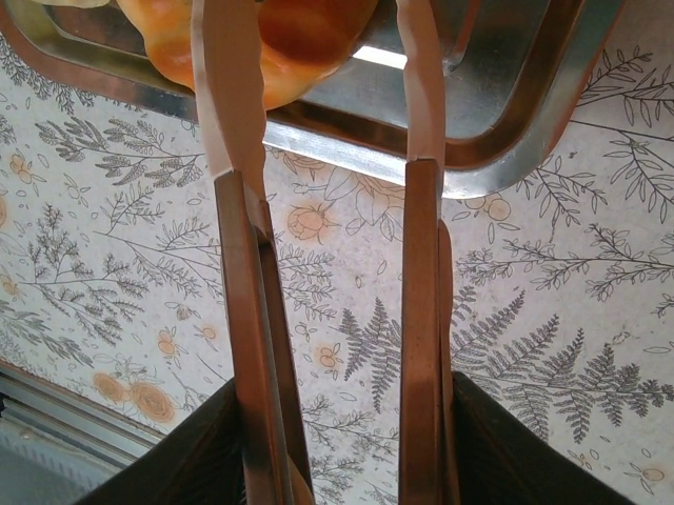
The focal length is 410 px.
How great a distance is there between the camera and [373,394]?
23.4cm

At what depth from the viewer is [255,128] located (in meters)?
0.104

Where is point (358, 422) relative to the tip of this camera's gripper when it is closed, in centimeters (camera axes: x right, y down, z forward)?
(1.0, 6.8, 15.2)

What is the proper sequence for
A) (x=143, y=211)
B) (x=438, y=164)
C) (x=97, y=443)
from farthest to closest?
1. (x=97, y=443)
2. (x=143, y=211)
3. (x=438, y=164)

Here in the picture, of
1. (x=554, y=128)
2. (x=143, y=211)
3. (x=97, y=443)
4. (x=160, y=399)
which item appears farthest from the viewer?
(x=97, y=443)

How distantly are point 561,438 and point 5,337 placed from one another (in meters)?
0.410

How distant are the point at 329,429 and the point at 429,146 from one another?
0.702ft

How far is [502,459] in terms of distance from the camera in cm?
5.9

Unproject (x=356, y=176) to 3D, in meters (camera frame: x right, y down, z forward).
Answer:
(0.008, -0.036, 0.182)

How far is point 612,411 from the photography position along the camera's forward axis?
0.628 ft

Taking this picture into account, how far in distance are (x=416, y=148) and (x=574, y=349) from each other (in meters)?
0.143

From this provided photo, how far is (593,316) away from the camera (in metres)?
0.175

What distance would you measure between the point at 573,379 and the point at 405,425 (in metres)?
0.154

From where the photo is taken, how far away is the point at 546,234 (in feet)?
0.547

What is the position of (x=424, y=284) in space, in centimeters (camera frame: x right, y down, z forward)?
(1.7, 0.6, 8.3)

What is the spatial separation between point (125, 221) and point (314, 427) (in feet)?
0.562

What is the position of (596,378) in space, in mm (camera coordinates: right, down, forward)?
(119, 56, 187)

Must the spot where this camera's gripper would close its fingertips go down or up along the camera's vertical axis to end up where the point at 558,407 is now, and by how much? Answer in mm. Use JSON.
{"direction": "down", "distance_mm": 42}

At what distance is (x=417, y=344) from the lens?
79mm

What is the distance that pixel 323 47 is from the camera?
0.143m

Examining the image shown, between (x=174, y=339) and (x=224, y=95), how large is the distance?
20.9cm

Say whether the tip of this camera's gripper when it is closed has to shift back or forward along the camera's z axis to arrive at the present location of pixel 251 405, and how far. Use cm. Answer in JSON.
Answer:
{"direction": "back", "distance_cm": 1.8}

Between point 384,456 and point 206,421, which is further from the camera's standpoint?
point 384,456

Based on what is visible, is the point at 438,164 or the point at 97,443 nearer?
the point at 438,164

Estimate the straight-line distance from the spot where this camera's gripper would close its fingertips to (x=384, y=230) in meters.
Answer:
0.105

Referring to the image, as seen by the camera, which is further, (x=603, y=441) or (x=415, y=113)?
(x=603, y=441)

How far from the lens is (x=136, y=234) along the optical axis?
0.239 m
